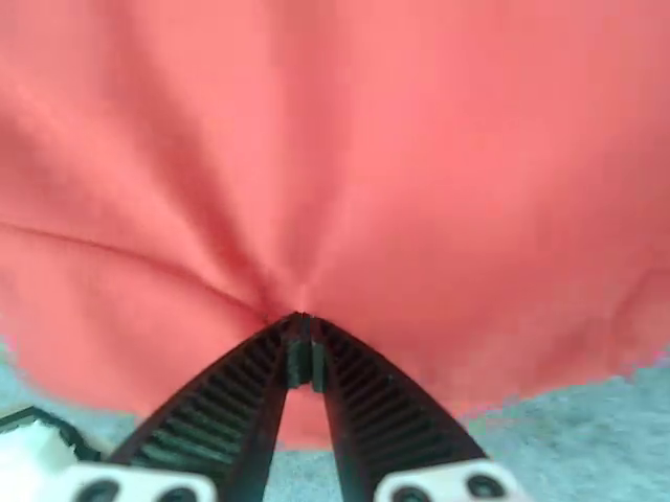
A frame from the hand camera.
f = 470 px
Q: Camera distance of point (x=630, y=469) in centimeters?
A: 15.2
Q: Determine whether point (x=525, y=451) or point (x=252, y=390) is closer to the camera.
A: point (x=252, y=390)
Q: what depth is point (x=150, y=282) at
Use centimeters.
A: 14.1
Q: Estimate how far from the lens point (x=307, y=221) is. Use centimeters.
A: 12.4
